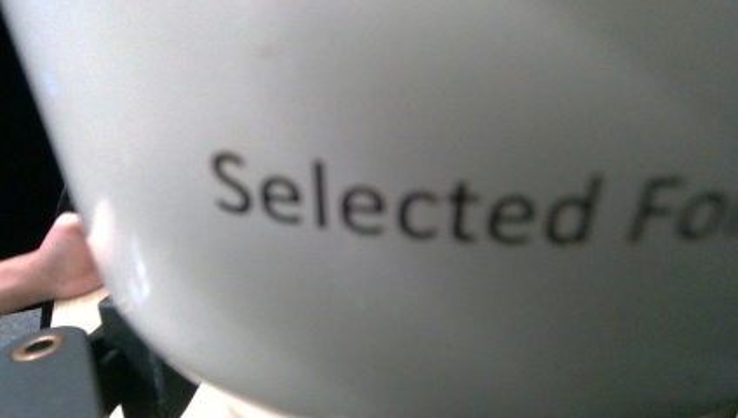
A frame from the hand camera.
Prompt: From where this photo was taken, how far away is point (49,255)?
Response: about 36.1 centimetres

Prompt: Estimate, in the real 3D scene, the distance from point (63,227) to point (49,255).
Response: about 3.2 centimetres

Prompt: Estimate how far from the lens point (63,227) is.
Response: about 35.7 centimetres

